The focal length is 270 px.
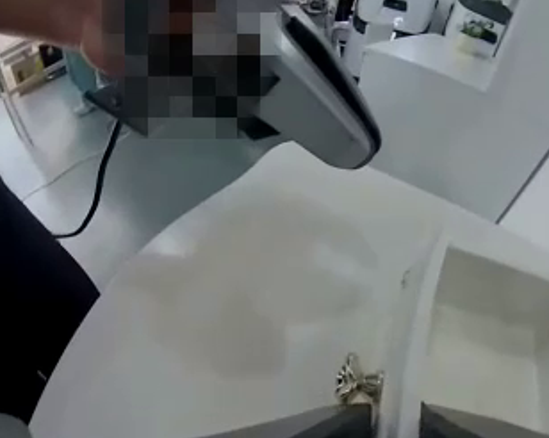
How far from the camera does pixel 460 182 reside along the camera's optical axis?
0.726 metres

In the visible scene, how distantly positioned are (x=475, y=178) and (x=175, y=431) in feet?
2.973

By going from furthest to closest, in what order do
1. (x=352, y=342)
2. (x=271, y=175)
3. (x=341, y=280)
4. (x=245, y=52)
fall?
(x=271, y=175) > (x=341, y=280) > (x=352, y=342) > (x=245, y=52)

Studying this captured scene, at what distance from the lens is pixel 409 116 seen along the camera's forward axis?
29.08 inches

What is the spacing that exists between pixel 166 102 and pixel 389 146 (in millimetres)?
828

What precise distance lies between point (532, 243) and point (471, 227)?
7.4 centimetres

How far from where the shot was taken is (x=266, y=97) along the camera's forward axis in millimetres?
125

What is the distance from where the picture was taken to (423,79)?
64.8 cm

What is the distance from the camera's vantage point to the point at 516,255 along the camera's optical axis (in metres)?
0.173

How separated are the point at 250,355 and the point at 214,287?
0.173ft

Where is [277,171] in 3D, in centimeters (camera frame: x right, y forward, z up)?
(0.2, 26.6, 4.4)

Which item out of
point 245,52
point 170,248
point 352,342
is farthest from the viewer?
point 170,248

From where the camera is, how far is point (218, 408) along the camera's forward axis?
129 millimetres

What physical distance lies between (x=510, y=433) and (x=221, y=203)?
237 millimetres

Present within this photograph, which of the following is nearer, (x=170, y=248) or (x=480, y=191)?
(x=170, y=248)

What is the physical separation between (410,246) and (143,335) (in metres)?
0.198

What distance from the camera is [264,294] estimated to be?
176 mm

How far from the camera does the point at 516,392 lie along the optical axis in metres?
0.089

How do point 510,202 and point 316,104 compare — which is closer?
point 316,104

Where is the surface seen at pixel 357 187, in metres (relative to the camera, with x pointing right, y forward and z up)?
(0.075, 0.247, 0.031)

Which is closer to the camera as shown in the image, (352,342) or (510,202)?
(352,342)

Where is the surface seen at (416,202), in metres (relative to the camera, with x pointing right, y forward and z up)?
(0.130, 0.231, 0.020)

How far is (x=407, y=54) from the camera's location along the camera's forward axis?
0.706m
